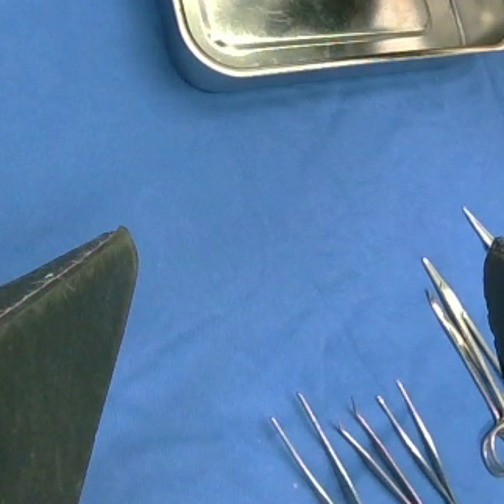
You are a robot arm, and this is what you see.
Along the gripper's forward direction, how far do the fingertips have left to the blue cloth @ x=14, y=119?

approximately 12.8 centimeters

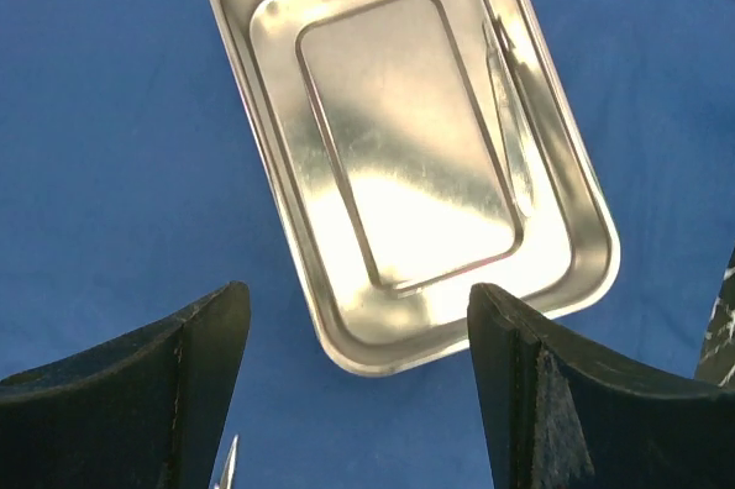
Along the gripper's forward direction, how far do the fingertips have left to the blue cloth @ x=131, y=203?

approximately 12.0 centimeters

